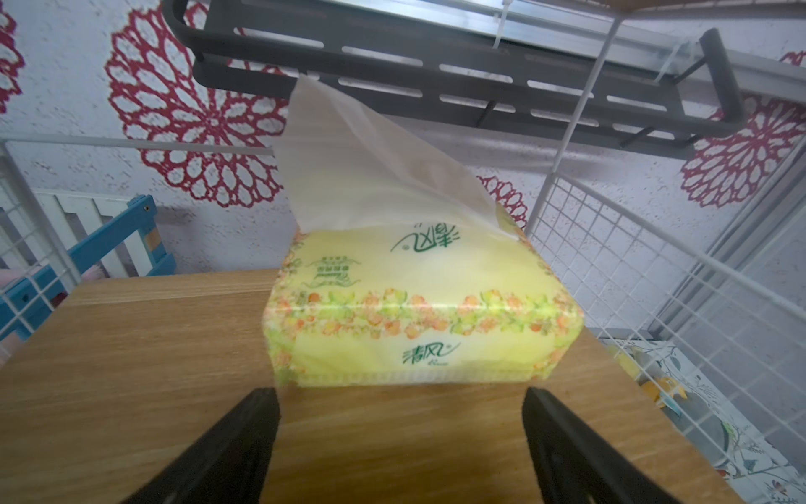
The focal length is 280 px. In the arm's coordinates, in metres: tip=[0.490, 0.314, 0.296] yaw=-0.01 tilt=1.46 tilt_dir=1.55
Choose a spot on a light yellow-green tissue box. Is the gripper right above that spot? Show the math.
Light yellow-green tissue box: pixel (421, 303)
Going straight down, the gripper lands at: (392, 447)
Offset right in the picture ~ 0.005 m
Offset up in the picture ~ 0.026 m
Picture right, in the arm's axes = (cos(yaw), sin(yaw)) = (cos(-0.01), sin(-0.01)) = (1.000, -0.010)
Picture up, in the arm's axes = (-sin(yaw), cos(yaw)) = (0.010, 1.000)
Move = offset right * picture right + offset up * picture up = 0.005 * (1.000, -0.010) + 0.026 * (0.010, 1.000) = (0.005, 0.026) m
New position = tip + move = (0.490, 0.314) + (0.005, 0.026) = (0.495, 0.340) m
Distance to move = sqrt(0.005**2 + 0.026**2) = 0.026 m
Lined up (within 0.02 m)? 0.026 >= 0.02, so no
